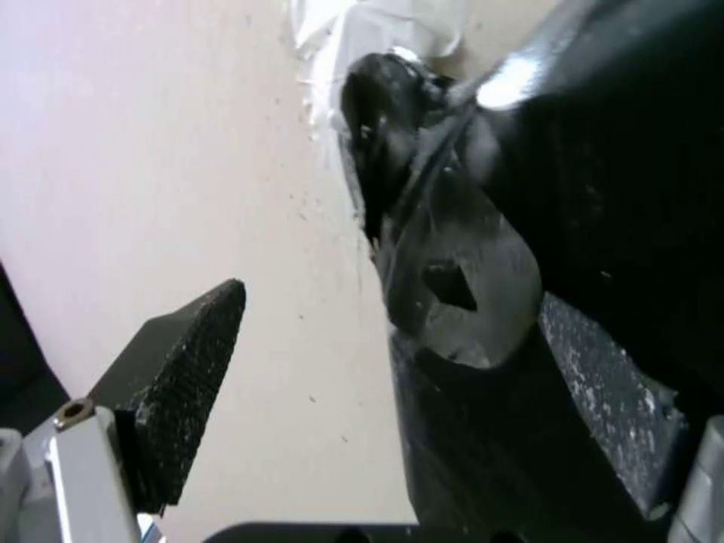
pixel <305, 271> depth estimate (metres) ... 0.269
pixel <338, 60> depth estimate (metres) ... 0.181
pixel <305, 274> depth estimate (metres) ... 0.271
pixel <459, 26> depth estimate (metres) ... 0.154
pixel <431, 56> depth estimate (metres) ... 0.162
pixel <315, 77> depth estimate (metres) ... 0.197
